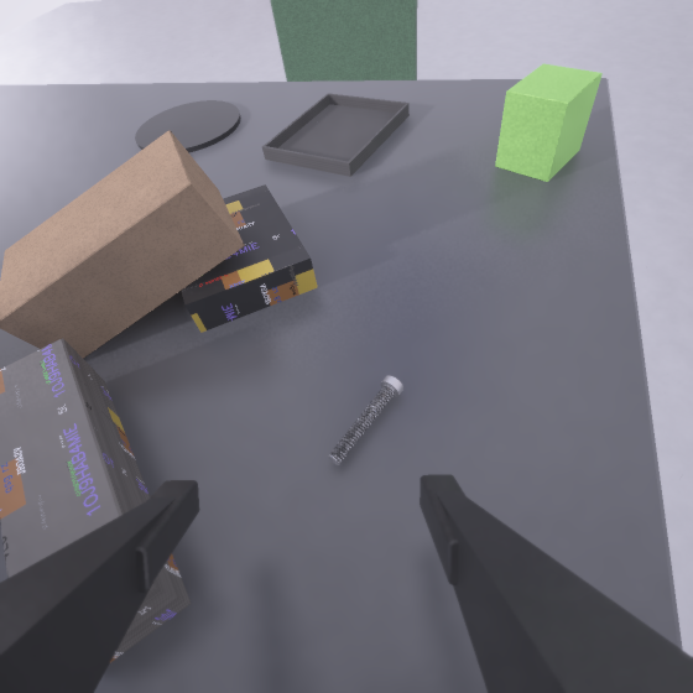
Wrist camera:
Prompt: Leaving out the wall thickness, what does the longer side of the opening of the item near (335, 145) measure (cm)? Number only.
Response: 9

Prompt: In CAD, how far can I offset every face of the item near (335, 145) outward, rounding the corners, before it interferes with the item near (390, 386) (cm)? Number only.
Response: 17

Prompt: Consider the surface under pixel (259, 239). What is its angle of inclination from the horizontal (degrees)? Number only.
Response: 0

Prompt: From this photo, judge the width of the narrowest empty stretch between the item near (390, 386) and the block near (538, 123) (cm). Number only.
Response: 18

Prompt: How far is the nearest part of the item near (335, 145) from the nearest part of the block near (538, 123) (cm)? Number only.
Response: 9

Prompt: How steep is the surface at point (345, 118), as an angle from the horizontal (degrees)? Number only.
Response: 0

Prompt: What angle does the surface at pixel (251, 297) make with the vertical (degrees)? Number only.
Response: 0

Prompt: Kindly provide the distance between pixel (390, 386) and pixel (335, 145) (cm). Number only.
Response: 23

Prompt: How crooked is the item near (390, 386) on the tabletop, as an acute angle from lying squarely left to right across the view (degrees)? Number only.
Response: 53

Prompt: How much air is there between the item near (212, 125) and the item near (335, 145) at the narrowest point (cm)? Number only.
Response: 6

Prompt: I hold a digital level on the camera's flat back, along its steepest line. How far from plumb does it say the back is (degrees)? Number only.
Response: 51

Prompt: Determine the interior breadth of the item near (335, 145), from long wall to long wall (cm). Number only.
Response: 7

